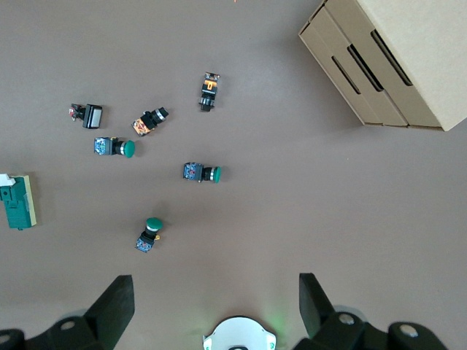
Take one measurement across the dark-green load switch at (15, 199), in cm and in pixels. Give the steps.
Real size ≈ 12.7 cm
Opposite edges: (12, 176), (21, 230)
Apparent size = sqrt((21 - 12)^2 + (230 - 176)^2) = 55 px
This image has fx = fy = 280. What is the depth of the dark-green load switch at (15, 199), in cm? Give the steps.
Distance from the camera = focal length * real size / apparent size = 280 * 12.7 / 55 = 64.7 cm
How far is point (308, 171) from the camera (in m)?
0.643
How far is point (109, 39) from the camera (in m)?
0.585
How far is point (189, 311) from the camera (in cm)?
72.1
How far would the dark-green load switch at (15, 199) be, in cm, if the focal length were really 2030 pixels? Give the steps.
Distance from the camera = focal length * real size / apparent size = 2030 * 12.7 / 55 = 468.7 cm
